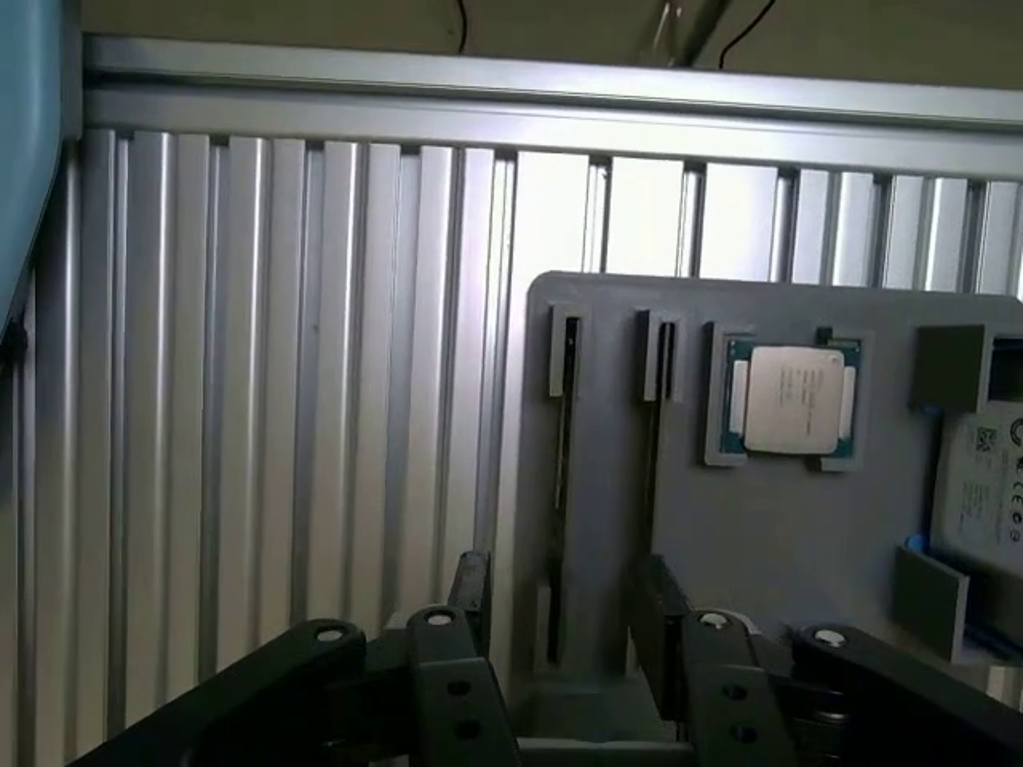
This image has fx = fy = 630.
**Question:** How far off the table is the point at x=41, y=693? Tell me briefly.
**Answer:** It's 0.0 in up.

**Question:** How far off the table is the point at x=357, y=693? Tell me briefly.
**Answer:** It's 6.9 in up.

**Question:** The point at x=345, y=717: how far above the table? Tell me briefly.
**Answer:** Its height is 6.9 in.

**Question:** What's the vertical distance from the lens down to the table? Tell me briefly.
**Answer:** It's 10.5 in up.

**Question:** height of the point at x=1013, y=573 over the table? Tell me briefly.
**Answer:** It's 2.1 in up.

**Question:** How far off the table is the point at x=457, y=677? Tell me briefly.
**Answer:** Its height is 7.2 in.

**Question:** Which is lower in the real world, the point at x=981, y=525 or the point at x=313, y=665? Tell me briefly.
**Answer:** It's the point at x=981, y=525.

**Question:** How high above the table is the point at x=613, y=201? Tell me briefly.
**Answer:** Its height is 0.0 in.

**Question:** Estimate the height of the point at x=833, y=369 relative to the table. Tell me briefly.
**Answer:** Its height is 0.9 in.

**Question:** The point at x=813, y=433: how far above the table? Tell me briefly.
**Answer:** It's 0.8 in up.

